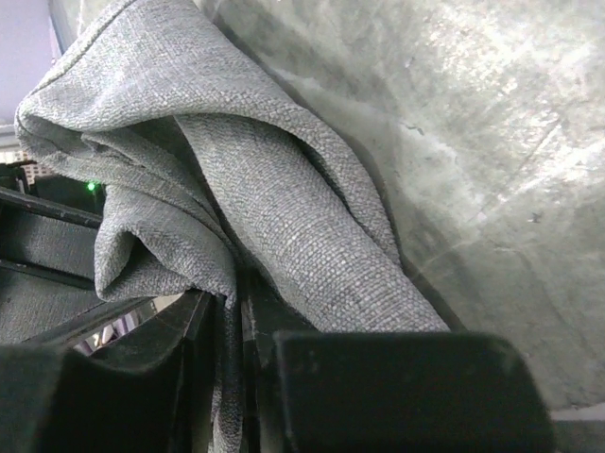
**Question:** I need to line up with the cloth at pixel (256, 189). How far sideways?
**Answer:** About 0.3 inches to the right, I think.

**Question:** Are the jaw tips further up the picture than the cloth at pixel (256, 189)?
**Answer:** No.

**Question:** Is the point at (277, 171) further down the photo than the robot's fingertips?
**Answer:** No.

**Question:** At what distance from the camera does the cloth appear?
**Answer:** Close to 3.9 inches.

